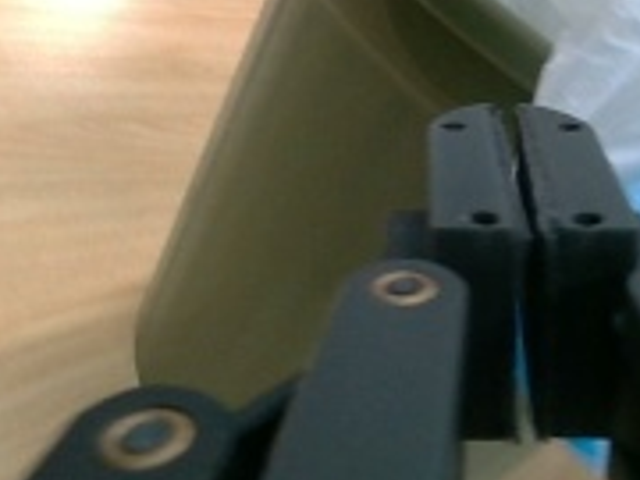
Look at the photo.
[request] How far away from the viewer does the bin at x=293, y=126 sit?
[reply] The bin at x=293, y=126 sits about 21.5 cm away.
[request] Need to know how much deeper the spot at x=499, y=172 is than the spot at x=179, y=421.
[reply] By about 3.4 cm.
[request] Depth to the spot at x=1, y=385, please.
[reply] 28.1 cm or so.
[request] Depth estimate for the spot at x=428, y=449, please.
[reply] It's roughly 5.6 cm from the lens.
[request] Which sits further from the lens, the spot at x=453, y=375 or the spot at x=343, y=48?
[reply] The spot at x=343, y=48 is further away.
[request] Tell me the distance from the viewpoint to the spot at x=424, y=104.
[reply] Roughly 18.6 cm from the viewpoint.
